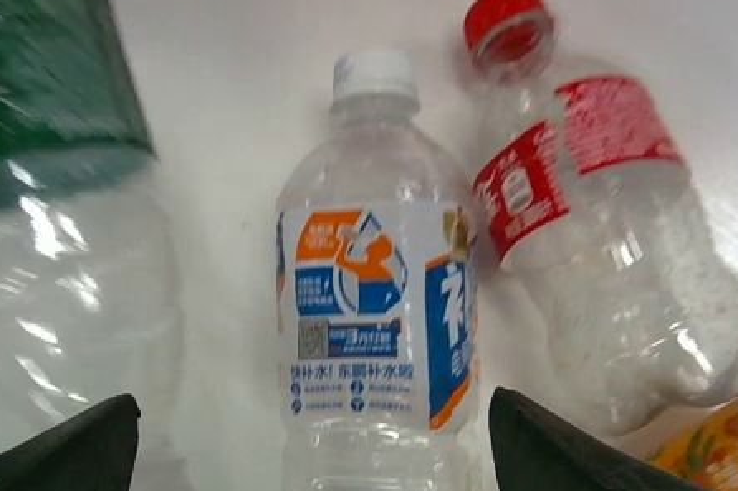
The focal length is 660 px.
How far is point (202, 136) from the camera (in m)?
0.297
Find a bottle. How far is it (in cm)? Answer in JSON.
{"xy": [591, 202], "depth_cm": 19.2}
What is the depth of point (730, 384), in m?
0.185
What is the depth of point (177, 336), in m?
0.293
